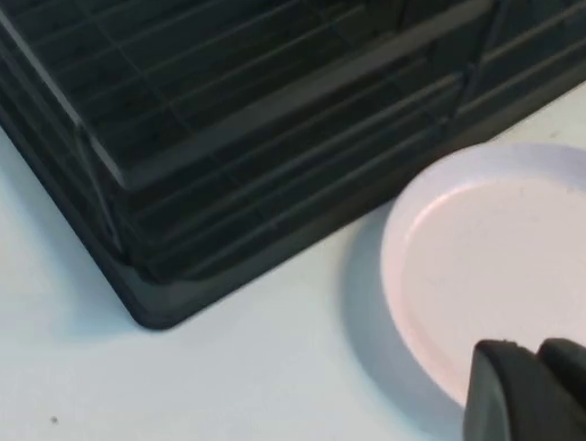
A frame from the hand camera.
Q: Calculate the distance from the spot at pixel <247, 361> to the spot at pixel <75, 50>. In millimeters, please.
A: 264 mm
Q: What's the depth of the spot at pixel <247, 361> in this frame? In millimeters, please.
A: 381 mm
Q: the depth at the spot at pixel <75, 50>? In millimeters, please.
A: 496 mm
Q: What's the depth of the spot at pixel <501, 359> in this frame? In millimeters, please.
A: 109 mm
